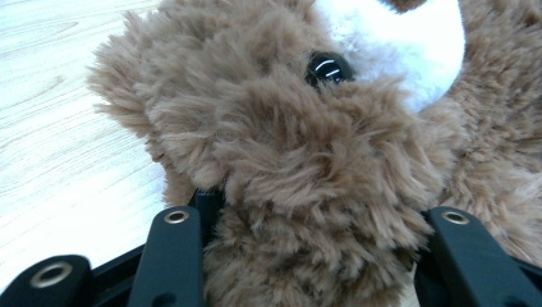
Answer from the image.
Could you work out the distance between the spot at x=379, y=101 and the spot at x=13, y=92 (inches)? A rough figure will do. 10 inches
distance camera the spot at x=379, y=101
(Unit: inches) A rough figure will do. 3 inches
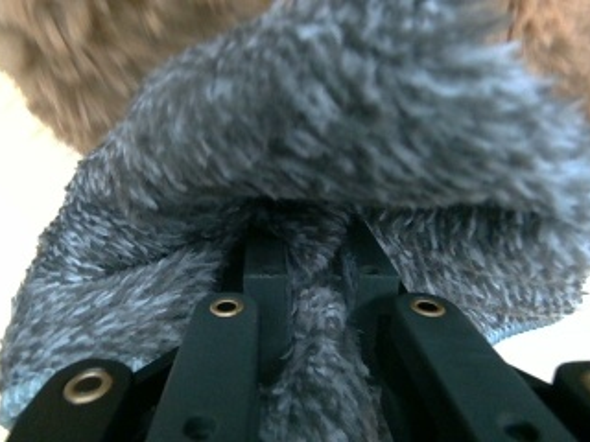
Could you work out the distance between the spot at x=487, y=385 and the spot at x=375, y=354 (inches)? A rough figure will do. 1 inch
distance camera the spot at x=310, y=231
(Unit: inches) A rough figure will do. 4 inches
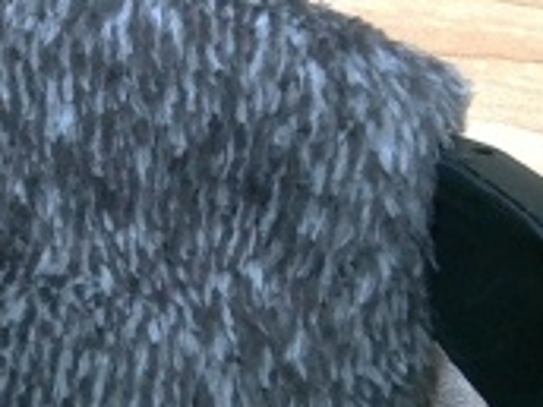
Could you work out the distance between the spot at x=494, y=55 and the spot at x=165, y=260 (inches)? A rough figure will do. 3 inches
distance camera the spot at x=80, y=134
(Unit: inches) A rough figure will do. 4 inches
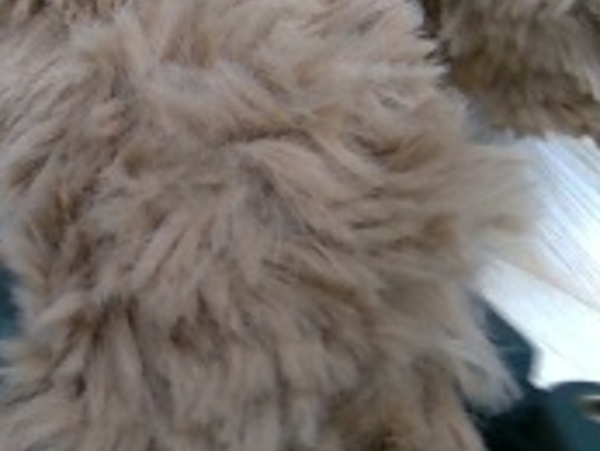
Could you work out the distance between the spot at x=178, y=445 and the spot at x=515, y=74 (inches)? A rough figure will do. 5 inches
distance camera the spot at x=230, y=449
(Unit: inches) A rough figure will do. 3 inches
